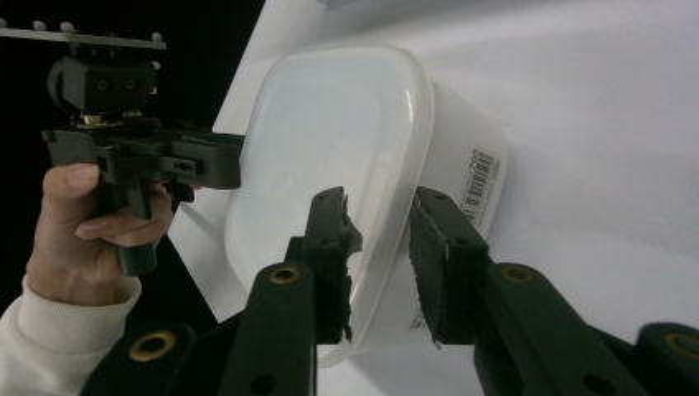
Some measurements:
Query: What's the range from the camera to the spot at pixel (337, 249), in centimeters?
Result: 7.2
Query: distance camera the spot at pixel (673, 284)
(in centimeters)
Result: 10.5
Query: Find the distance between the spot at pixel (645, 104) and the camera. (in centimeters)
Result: 12.4
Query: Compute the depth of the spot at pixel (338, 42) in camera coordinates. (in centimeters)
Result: 30.4
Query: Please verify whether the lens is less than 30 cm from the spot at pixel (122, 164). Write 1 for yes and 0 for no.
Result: 1
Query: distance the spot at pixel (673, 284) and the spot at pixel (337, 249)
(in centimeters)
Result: 10.5
